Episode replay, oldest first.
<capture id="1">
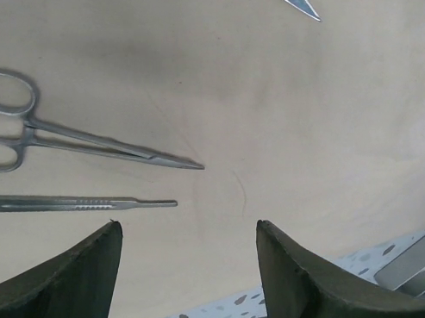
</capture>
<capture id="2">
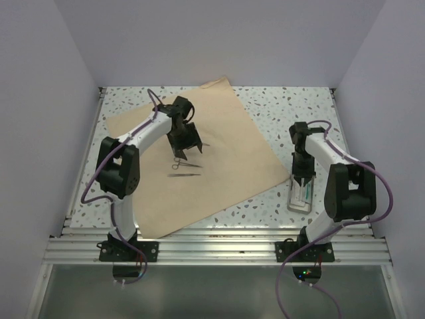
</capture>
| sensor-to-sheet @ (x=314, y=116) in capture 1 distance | 21.9cm. |
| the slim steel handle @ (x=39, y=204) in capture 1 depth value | 19.5cm. |
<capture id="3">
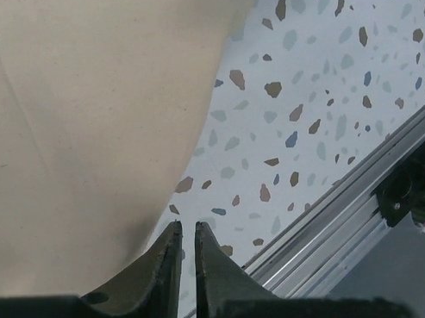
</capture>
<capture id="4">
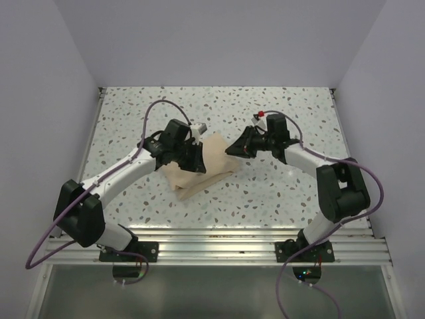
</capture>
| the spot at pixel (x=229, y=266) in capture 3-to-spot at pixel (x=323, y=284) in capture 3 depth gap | 31.6cm. |
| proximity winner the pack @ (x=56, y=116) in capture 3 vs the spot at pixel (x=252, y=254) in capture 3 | The pack @ (x=56, y=116) in capture 3. |
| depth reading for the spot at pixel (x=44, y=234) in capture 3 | 20.8cm. |
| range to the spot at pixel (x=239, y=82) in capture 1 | 18.5cm. |
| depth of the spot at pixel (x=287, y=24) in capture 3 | 30.5cm. |
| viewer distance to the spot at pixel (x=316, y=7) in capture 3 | 31.7cm. |
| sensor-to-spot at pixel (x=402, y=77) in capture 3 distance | 40.7cm. |
